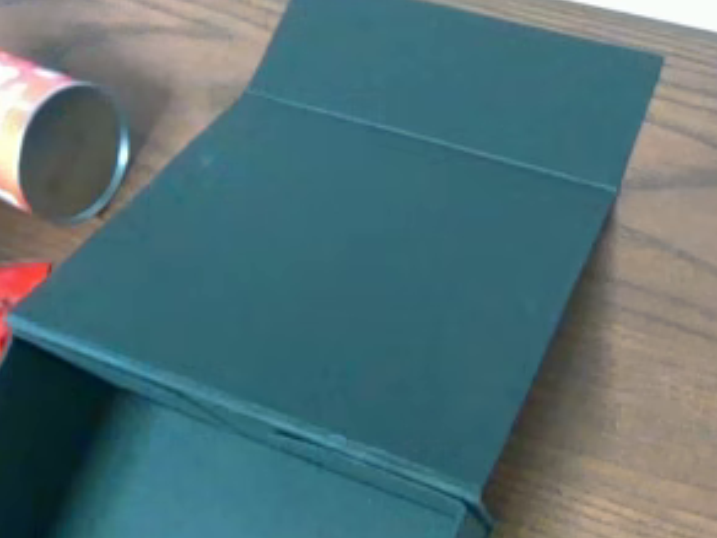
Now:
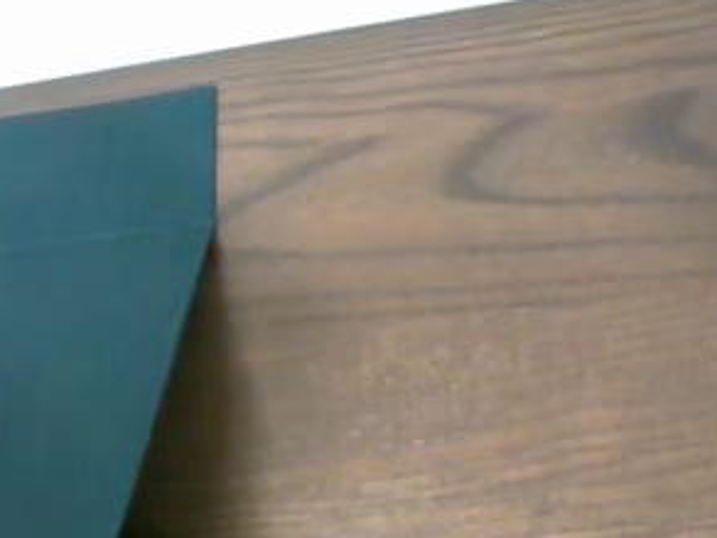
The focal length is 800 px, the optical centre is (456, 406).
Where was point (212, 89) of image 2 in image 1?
[659, 60]
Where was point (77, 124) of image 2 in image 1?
[510, 40]
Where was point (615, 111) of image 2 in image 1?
out of view
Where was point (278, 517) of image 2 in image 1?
[580, 505]
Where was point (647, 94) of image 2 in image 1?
out of view
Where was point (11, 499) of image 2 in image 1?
[382, 390]
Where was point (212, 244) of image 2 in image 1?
[610, 212]
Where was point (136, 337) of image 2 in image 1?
[526, 277]
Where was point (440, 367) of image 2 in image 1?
out of view
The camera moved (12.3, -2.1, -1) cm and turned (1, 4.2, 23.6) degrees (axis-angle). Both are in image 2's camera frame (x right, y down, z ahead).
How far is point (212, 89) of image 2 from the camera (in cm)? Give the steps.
Match in image 1: (659, 60)
Lens distortion: small
With the camera's turn undone = (659, 60) rotated by (-1, -4.2, -23.6) degrees = (449, 40)
Parallax in x = 449 - 212 = 237 px
Pixels from centre = 449 - 456 = -7 px
Depth = (focal length * move right - pixels from centre * move ahead) / parallax = (800 * 12.3 - (-7) * (-1)) / 237 = (9840 - 7) / 237 = 9833 / 237 = 41.5 cm
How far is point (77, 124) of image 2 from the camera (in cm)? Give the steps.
Match in image 1: (510, 40)
Lens distortion: small
With the camera's turn undone = (510, 40) rotated by (-1, -4.2, -23.6) degrees = (305, 76)
Parallax in x = 305 - 77 = 228 px
Pixels from centre = 305 - 456 = -151 px
Depth = (focal length * move right - pixels from centre * move ahead) / parallax = (800 * 12.3 - (-151) * (-1)) / 228 = (9840 - 151) / 228 = 9689 / 228 = 42.5 cm
